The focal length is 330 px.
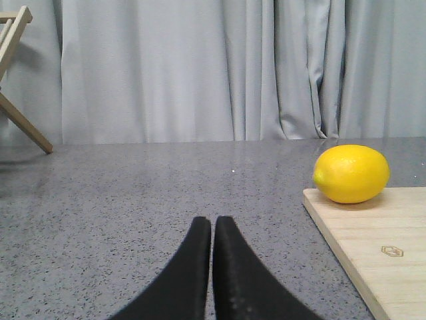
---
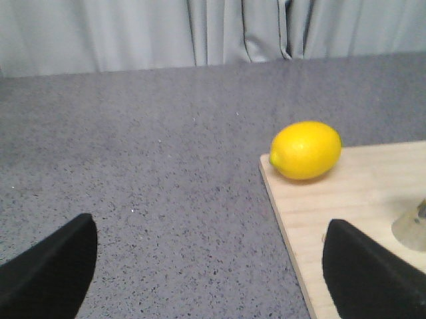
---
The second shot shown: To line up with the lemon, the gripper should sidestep right.
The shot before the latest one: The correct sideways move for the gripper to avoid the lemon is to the left.
